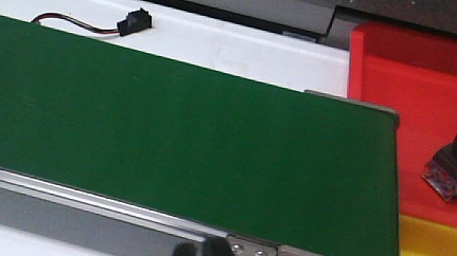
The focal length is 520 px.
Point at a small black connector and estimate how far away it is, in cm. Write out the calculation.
Location: (138, 20)
Endpoints: (117, 27), (151, 16)
Size in the image = √((151 - 117)² + (27 - 16)²) = 36 px
Real size ≈ 3.9 cm
Distance from the camera = focal length · real size / size in the image = 520 · 3.9 / 36 = 56.3 cm
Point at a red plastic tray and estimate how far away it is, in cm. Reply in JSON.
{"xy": [432, 77], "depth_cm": 57.0}
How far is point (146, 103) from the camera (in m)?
0.397
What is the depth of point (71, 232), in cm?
39.7
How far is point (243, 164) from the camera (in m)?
0.369
